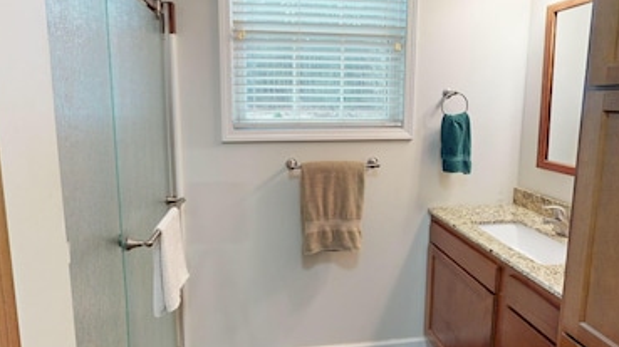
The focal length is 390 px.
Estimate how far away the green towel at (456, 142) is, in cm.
203.7
